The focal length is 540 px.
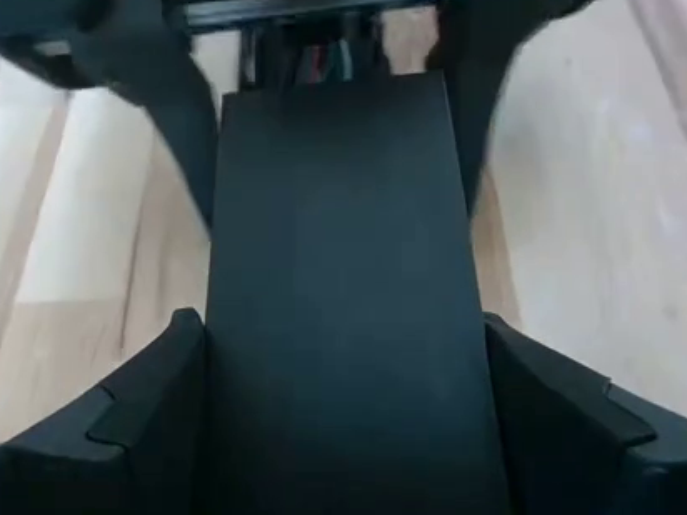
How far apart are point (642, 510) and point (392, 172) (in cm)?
7.0

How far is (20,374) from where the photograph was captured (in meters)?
0.170

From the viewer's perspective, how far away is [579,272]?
18.4 centimetres

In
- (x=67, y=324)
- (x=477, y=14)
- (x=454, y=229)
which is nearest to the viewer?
(x=454, y=229)

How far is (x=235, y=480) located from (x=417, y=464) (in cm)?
2.9

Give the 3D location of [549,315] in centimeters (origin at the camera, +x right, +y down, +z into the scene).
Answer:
(6.4, 1.8, 17.7)

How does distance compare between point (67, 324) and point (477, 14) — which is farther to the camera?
point (67, 324)

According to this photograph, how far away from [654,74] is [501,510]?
20.2 centimetres

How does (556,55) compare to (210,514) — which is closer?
(210,514)

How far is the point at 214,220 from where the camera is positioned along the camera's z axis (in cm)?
10.8

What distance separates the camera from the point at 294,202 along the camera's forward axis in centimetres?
10.8

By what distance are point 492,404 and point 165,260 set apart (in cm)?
13.5

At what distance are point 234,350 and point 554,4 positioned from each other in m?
0.126

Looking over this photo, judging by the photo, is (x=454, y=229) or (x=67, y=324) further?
(x=67, y=324)

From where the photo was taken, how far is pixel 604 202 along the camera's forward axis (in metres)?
0.196

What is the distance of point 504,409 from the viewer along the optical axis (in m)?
0.089

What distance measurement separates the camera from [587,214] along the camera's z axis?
0.195 metres

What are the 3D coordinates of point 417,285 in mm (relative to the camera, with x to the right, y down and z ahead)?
(13, 5, 101)

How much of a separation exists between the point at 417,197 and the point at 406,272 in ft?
0.053

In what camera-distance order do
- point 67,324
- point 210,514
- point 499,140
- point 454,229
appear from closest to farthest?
point 210,514 < point 454,229 < point 67,324 < point 499,140

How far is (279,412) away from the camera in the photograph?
0.091 m

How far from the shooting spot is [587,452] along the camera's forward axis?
0.227ft

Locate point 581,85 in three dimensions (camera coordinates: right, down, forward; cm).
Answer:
(9.4, -6.9, 22.3)
